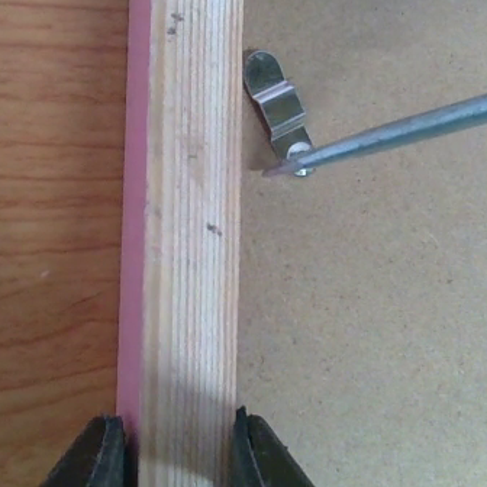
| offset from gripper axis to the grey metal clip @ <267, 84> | right: 1.6 centimetres, then up: 5.5 centimetres |
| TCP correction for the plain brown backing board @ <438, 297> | right: 5.4 centimetres, then up: 1.3 centimetres |
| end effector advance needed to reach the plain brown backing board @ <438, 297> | 2.9 centimetres |
